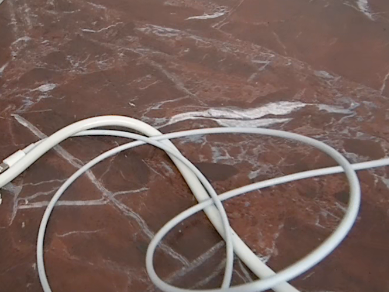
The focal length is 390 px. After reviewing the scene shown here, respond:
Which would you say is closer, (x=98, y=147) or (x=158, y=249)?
(x=158, y=249)

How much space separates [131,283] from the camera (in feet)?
0.623

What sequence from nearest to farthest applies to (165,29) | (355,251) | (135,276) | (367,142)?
(135,276)
(355,251)
(367,142)
(165,29)

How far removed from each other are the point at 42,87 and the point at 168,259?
0.469ft

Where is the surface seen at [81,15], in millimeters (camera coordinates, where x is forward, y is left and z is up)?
(328, 97, 107)

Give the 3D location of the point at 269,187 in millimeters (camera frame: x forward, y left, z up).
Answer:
(240, -37, -20)

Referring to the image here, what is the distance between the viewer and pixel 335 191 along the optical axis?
0.245m

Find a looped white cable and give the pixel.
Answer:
(108, 123)

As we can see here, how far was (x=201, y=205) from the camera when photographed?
21.5cm

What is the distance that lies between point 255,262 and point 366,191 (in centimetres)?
8.2

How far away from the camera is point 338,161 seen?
0.252 meters

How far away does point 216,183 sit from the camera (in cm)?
23.6

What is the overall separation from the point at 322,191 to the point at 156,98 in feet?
0.352

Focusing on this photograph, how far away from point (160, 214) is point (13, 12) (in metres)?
0.226

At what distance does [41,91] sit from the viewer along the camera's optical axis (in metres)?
0.262

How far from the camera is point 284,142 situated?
0.264m

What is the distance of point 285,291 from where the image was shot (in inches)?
7.65

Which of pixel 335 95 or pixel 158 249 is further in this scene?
pixel 335 95
